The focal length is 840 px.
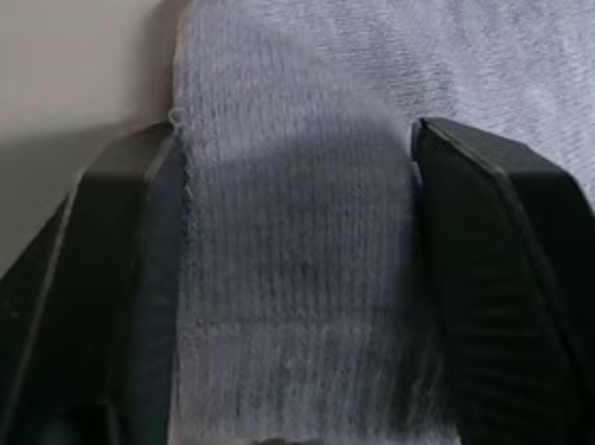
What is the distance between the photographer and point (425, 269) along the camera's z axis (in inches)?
3.57

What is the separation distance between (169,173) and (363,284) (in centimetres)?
2.5

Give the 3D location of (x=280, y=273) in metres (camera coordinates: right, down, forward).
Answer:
(-0.002, 0.005, 0.091)

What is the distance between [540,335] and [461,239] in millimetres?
16

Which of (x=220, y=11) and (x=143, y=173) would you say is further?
(x=220, y=11)

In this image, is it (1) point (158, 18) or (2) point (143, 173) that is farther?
(1) point (158, 18)

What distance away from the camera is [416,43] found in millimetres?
116

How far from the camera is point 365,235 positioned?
0.091 m

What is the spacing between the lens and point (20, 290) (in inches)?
2.59

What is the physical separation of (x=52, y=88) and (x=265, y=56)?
1.04 inches

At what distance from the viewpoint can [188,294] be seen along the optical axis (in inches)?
3.55

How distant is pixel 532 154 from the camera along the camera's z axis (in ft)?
0.267

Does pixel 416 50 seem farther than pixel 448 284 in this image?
Yes

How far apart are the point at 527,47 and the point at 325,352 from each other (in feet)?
0.208

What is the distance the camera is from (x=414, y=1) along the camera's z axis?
12.0cm

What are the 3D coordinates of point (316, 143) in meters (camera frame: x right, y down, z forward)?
(0.002, -0.009, 0.094)

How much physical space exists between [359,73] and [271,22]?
0.043 ft

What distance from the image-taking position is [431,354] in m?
0.091

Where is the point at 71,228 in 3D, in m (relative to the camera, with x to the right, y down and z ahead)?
(-0.019, 0.001, 0.069)

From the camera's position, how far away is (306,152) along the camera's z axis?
0.093m
